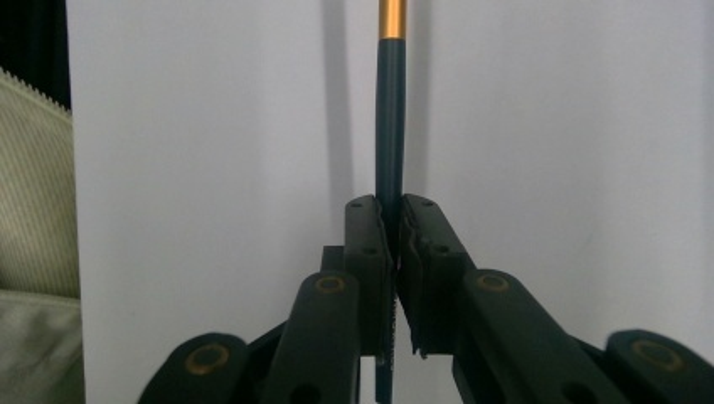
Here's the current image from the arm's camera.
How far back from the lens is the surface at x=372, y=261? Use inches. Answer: 2.8
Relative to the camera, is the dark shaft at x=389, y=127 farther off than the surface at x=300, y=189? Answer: No.
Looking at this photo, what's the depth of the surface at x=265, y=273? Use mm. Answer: 136
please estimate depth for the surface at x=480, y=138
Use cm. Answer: 13.3
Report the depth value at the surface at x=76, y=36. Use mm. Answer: 136
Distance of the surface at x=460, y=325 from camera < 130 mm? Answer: Yes.
